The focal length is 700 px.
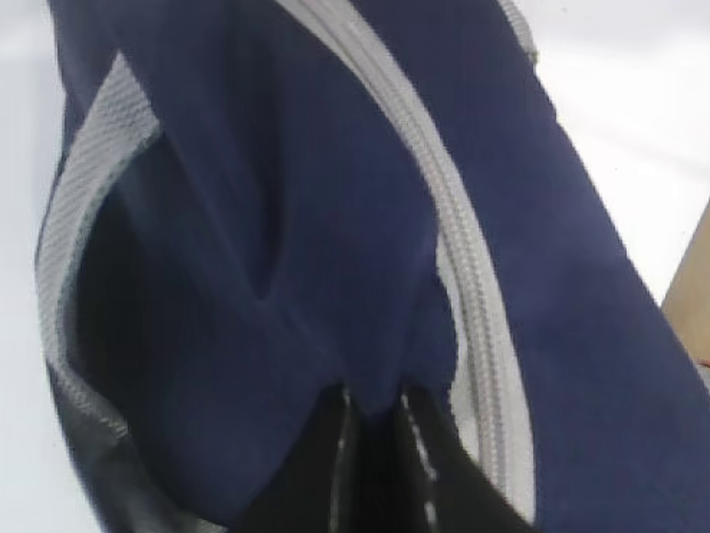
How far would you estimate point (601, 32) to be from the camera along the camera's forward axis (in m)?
0.443

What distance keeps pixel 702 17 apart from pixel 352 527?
1.565ft

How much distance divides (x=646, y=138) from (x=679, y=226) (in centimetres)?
5.7

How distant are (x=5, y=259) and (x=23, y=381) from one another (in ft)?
0.214

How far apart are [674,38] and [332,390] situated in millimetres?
426

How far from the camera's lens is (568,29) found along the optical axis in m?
0.441

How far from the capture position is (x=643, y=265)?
41.7cm

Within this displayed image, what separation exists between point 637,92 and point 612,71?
0.066 feet

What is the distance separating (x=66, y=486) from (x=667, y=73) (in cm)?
41.9

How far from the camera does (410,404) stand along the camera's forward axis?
106 millimetres

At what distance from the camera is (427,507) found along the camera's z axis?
0.081 metres

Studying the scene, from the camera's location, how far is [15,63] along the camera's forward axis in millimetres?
398

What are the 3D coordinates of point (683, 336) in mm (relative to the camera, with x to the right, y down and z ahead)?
(560, 120, 1212)

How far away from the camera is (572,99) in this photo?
1.418ft

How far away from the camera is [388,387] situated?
114 millimetres

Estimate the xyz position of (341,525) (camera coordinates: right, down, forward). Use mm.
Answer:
(-2, 29, 80)

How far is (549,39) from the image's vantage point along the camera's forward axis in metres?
0.438

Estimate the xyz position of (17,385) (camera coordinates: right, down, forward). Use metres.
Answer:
(-0.172, 0.061, 0.366)
